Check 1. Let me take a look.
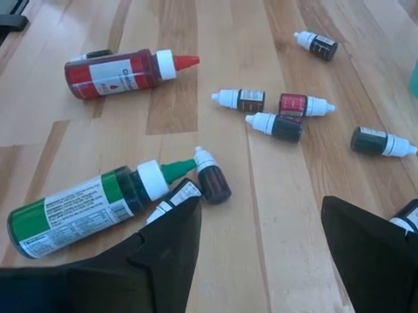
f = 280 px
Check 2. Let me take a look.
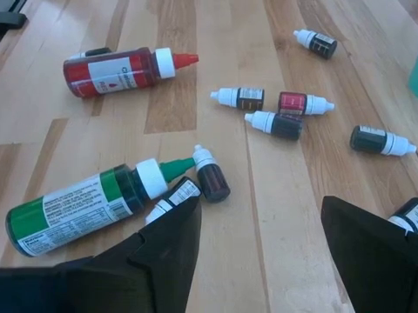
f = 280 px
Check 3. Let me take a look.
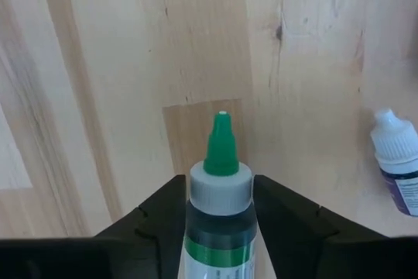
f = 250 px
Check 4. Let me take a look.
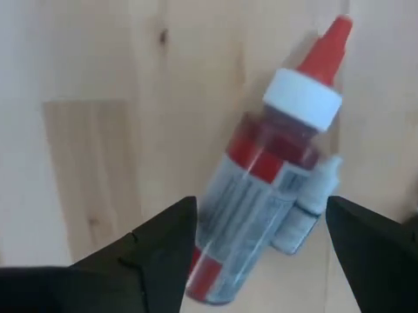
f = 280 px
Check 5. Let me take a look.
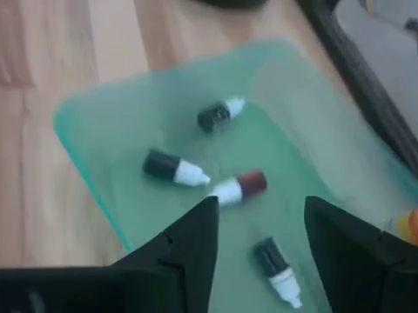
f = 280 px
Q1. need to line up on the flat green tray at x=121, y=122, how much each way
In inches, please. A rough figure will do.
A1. left: 4 inches / up: 0 inches

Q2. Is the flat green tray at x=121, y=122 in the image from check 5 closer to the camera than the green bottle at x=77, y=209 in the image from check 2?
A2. no

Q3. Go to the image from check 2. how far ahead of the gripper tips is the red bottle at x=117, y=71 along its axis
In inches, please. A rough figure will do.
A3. around 7 inches

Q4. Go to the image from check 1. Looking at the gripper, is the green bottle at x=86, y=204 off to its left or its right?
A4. left

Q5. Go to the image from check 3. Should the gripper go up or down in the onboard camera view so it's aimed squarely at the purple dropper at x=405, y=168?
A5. up

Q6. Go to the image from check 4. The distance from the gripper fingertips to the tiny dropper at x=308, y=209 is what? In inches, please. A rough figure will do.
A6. around 1 inch

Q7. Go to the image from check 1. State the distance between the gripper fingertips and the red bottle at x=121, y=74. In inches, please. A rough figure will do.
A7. around 8 inches

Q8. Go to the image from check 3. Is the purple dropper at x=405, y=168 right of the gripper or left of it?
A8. right

